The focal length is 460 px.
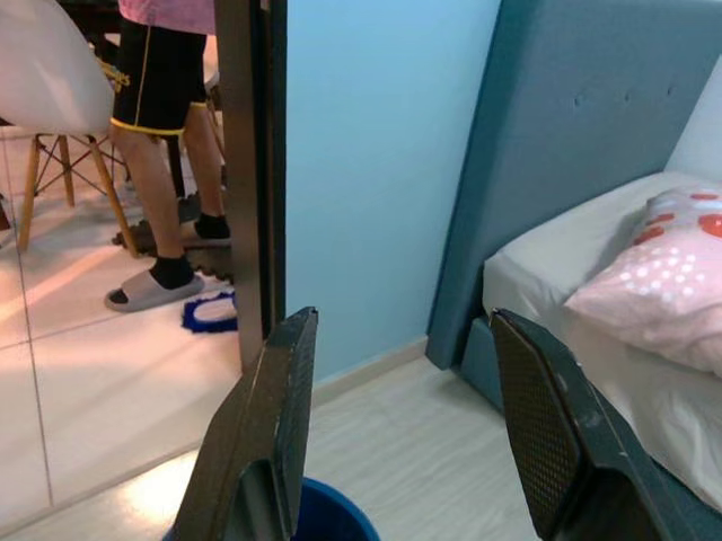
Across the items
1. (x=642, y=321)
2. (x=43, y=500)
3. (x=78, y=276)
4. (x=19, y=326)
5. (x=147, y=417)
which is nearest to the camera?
(x=642, y=321)

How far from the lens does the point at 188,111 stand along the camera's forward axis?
1.289m

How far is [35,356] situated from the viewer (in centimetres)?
108.0

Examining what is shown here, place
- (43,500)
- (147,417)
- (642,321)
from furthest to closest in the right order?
(147,417), (43,500), (642,321)

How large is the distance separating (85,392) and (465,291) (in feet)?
2.886

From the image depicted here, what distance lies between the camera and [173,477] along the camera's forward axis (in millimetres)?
884

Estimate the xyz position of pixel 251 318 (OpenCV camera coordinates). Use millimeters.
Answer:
(-225, 109, 920)

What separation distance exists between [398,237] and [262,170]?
0.332 m

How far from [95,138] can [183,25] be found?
0.502m

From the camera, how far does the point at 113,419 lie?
969mm

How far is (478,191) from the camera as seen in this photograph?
3.009 feet

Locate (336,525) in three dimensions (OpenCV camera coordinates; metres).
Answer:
(-0.035, 0.345, 0.601)

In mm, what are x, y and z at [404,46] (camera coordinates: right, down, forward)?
(64, -337, 711)

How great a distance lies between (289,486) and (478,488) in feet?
3.285

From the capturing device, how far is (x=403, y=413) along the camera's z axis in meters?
1.078

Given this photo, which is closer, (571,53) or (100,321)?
(571,53)

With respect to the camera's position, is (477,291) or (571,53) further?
(477,291)

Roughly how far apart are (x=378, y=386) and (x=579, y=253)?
55.6 centimetres

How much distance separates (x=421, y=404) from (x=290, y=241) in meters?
0.563

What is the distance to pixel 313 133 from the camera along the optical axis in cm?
70.1

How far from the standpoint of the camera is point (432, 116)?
0.823 m

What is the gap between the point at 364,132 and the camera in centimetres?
75.4

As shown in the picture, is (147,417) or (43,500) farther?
(147,417)
